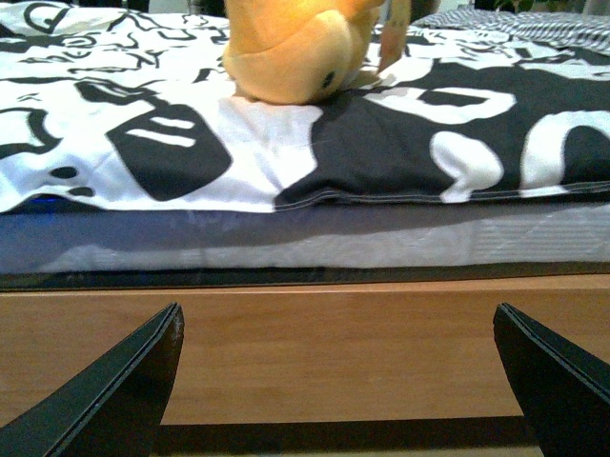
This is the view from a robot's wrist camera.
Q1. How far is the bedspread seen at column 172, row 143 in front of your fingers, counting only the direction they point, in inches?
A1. Around 6.6 in forward.

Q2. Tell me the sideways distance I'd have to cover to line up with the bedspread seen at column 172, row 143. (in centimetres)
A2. About 9.6 cm left, I think.

